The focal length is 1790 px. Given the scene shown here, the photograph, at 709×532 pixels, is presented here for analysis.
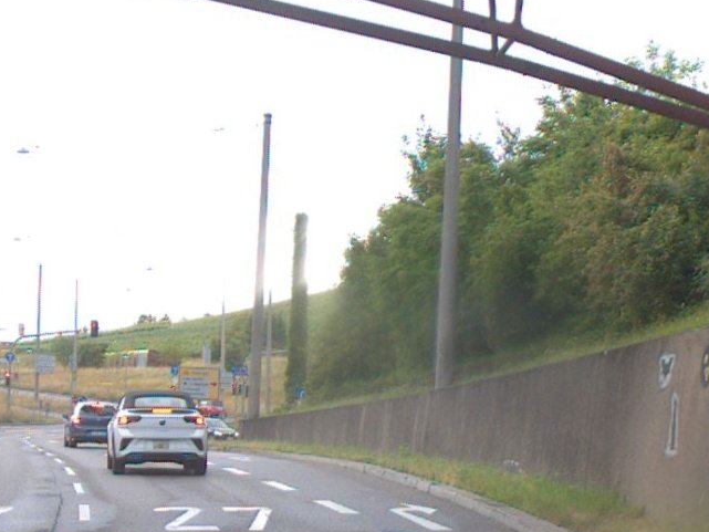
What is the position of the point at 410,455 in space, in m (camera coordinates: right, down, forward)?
(1.07, 3.43, 33.84)

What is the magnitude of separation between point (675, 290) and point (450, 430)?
274 inches

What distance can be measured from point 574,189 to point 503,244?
167cm

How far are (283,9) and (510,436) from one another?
1133 centimetres

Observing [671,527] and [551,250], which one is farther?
[551,250]

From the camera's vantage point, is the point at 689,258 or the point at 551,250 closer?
the point at 689,258

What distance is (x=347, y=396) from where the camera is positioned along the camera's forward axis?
5098 cm

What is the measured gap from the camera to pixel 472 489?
966 inches

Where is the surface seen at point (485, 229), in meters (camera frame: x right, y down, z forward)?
(2.95, -0.78, 40.71)

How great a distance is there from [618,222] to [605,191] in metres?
0.81

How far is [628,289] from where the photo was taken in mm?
27979

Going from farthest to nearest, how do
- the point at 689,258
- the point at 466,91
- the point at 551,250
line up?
the point at 466,91 > the point at 551,250 > the point at 689,258

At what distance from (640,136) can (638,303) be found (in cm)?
311

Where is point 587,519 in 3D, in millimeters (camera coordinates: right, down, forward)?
(2400, 2482, 18370)

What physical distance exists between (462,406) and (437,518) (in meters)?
12.8

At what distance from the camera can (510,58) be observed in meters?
19.8

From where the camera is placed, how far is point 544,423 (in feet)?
87.4

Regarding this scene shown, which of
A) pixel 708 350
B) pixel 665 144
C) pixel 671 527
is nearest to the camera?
pixel 671 527

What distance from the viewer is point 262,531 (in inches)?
741

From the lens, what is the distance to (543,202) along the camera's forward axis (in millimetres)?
33934

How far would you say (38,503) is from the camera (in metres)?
23.4

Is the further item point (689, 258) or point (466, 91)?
point (466, 91)

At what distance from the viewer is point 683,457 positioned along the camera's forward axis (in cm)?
1889
